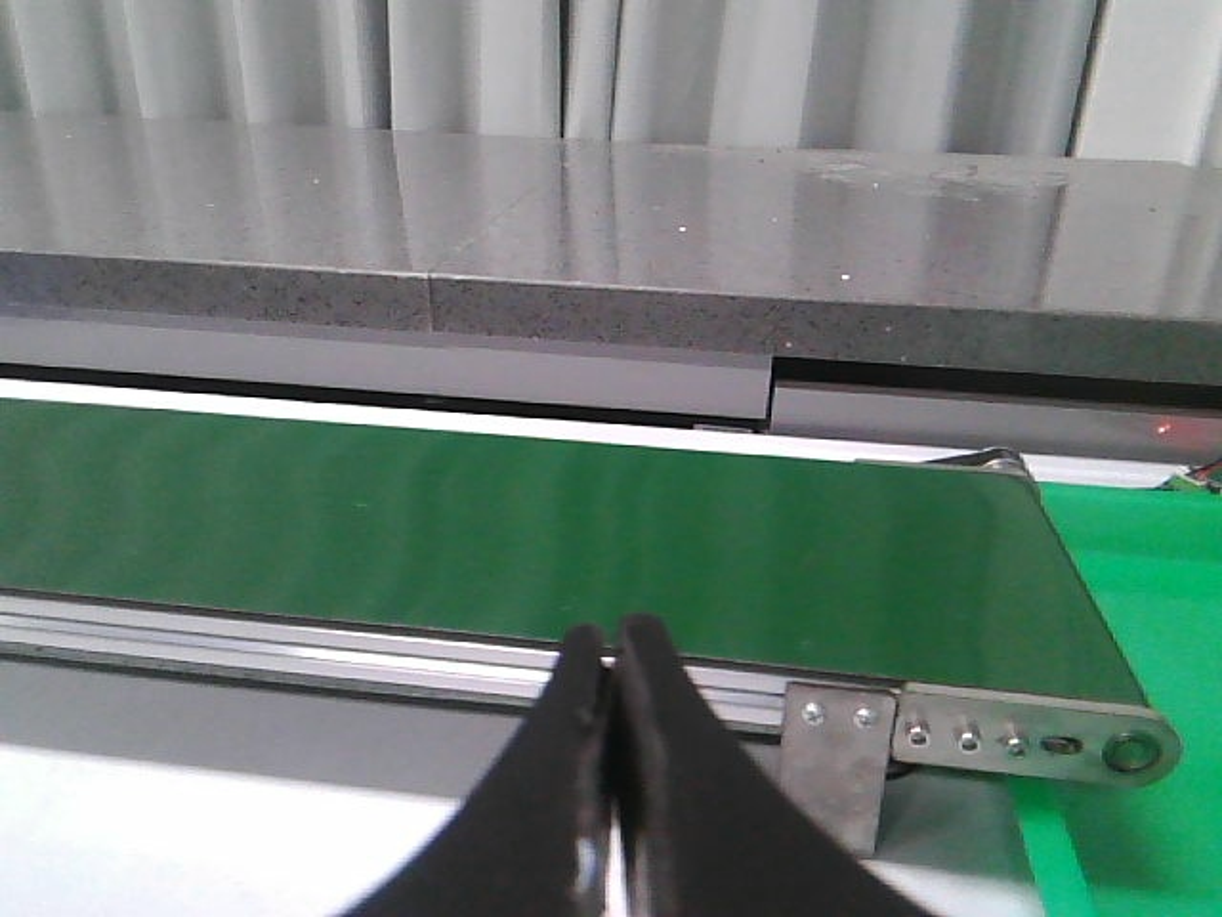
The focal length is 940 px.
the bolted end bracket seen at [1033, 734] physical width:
26 millimetres
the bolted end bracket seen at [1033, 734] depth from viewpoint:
286 millimetres
